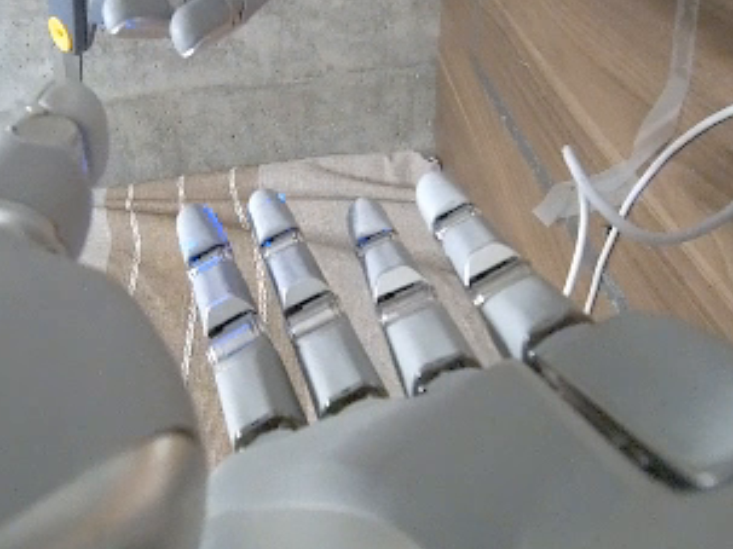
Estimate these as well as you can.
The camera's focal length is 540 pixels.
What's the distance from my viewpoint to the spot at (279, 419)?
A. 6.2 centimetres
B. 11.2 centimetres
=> B
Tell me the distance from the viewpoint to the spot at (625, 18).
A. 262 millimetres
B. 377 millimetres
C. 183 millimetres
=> B
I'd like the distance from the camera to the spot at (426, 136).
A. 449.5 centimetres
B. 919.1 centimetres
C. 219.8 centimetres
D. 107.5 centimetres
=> D
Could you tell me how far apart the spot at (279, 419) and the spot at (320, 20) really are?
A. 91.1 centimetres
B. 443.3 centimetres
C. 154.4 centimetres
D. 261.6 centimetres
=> A
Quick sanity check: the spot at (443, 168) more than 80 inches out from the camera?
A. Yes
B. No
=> B
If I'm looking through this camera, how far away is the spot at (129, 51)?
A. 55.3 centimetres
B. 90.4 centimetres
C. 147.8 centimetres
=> B
